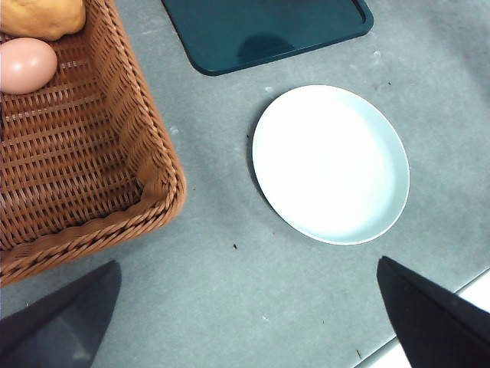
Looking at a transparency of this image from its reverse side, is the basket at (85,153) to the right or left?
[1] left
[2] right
[2]
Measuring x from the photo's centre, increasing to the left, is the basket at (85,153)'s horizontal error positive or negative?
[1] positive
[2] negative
[1]
